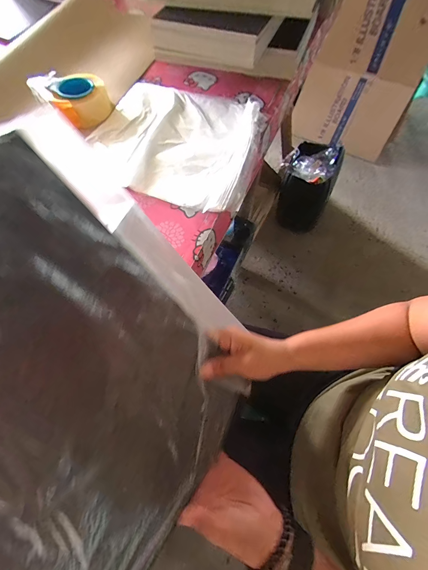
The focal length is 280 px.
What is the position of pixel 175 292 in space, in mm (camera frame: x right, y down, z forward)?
(-42, 8, 307)

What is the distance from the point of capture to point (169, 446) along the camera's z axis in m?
0.29

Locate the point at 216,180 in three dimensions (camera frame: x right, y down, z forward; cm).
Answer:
(0.5, -19.9, 53.8)

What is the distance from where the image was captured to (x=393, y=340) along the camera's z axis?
365 mm

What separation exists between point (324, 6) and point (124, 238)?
1121mm

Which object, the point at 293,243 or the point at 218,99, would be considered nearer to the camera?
the point at 218,99

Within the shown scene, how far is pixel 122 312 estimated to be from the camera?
0.28 metres

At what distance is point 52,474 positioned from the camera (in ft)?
0.77

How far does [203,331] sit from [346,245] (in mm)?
1405

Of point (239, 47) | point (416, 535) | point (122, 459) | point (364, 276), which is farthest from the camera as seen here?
point (364, 276)

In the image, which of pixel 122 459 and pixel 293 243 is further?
pixel 293 243

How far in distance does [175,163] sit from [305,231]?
107.5cm

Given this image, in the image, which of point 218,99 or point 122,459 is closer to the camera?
point 122,459

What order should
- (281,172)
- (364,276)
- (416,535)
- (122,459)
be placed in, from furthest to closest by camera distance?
(364,276)
(281,172)
(122,459)
(416,535)

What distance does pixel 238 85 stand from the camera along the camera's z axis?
67.7 centimetres

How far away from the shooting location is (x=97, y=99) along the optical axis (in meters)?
0.63

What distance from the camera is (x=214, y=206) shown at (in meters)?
0.52

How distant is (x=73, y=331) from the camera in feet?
0.83

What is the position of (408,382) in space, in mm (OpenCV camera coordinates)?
(180, 90, 261)

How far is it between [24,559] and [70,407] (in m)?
0.11

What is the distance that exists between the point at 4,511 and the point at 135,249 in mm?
239

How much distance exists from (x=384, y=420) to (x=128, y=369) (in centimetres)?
24.8

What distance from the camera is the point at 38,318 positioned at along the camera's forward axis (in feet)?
0.80
